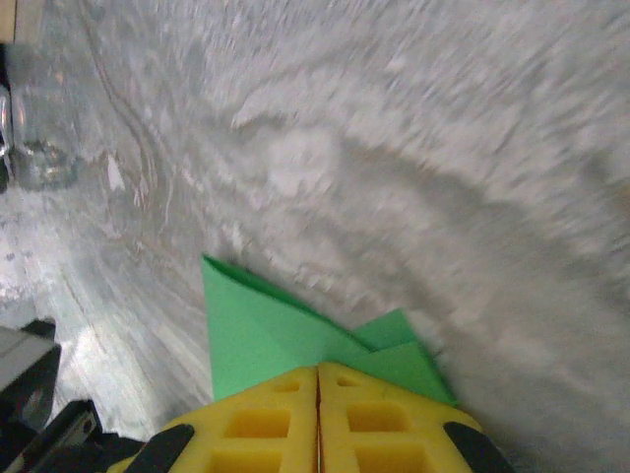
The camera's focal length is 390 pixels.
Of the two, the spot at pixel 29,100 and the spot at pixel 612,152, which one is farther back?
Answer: spot at pixel 29,100
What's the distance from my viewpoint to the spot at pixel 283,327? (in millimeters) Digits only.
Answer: 101
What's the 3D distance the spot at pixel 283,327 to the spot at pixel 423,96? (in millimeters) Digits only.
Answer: 66
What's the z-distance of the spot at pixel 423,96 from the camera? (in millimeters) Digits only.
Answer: 62
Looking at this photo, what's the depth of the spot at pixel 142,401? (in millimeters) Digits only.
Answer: 237
